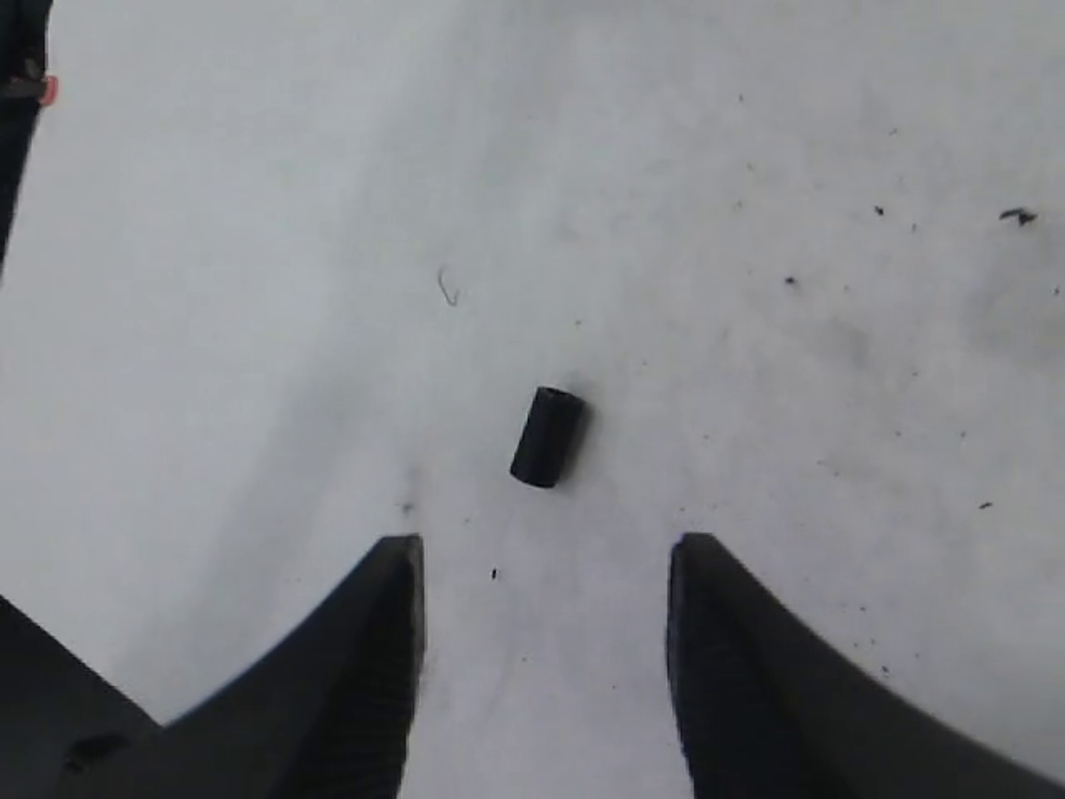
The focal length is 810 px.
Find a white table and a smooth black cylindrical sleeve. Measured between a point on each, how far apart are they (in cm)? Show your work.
White table: pixel (252, 250), depth ~ 41.8 cm
Smooth black cylindrical sleeve: pixel (544, 436), depth ~ 28.9 cm
Gap across the image ~ 17.2 cm
Depth gap = 41.8 - 28.9 = 12.9 cm
Straight-line distance = sqrt(gap across the image**2 + depth gap**2) = sqrt(17.2**2 + 12.9**2) = 21.5 cm
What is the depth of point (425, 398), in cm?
34.0
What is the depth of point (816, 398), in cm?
24.9
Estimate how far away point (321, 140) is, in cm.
39.6
